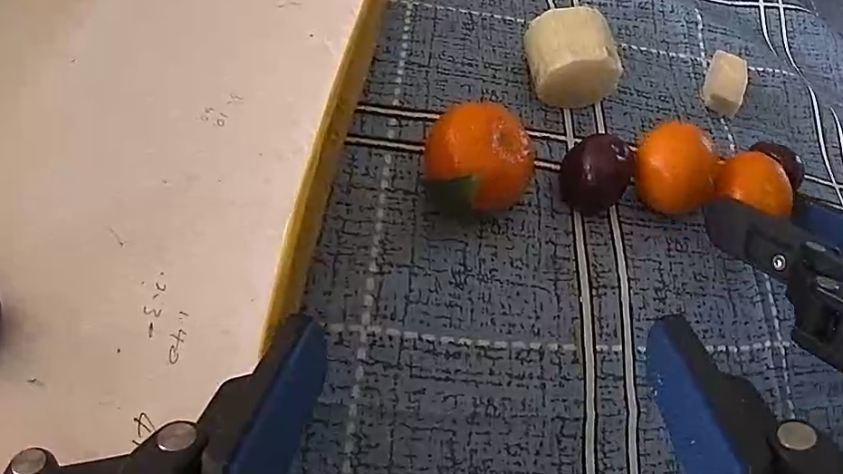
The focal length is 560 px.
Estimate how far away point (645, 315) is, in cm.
18.4
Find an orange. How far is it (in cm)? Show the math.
Position in the image: (673, 156)
Edges: (675, 120), (675, 214)
Size in pixels = 214 − 120 = 94 px
Real size ≈ 3.5 cm
Depth = focal length × real size / size in pixels = 560 × 3.5 / 94 = 20.9 cm
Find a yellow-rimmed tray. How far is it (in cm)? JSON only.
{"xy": [115, 78], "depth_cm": 18.1}
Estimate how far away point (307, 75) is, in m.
0.206
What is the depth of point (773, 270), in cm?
16.2
